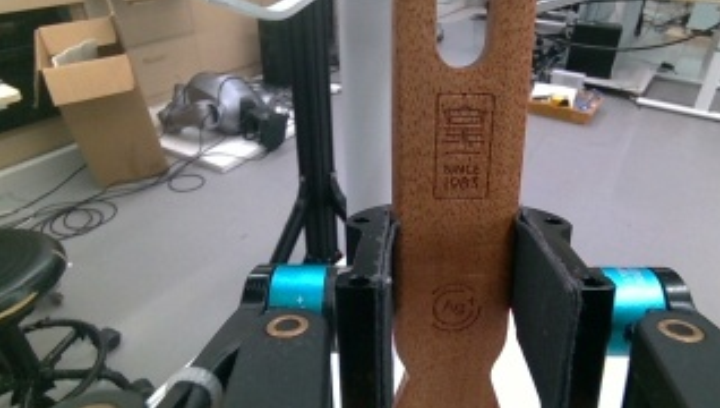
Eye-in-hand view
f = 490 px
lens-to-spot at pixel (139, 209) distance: 200 centimetres
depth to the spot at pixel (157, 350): 137 centimetres
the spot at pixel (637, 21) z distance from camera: 317 centimetres
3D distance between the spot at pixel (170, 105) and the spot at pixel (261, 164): 62 centimetres
